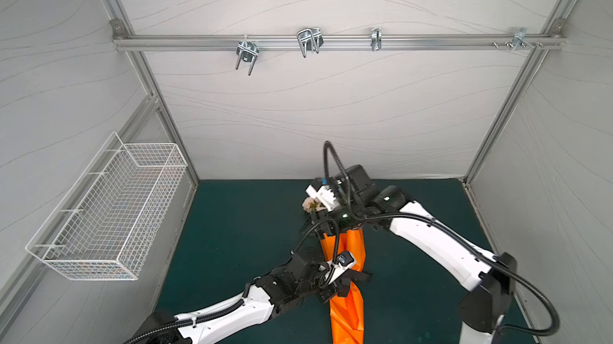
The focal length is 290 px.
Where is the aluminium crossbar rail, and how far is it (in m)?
(122, 43), 0.787 m
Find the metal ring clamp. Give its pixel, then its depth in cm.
(376, 43), 79.8 cm
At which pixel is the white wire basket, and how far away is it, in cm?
(107, 226), 69.6 cm
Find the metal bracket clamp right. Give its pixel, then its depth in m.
(519, 39), 0.783 m
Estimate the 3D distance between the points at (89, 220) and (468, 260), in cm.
80.0
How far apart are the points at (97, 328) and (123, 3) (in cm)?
85.0
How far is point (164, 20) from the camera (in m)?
0.80
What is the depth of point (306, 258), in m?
0.62
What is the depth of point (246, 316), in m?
0.53
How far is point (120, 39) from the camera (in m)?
0.78
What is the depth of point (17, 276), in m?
0.52
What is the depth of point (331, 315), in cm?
78.8
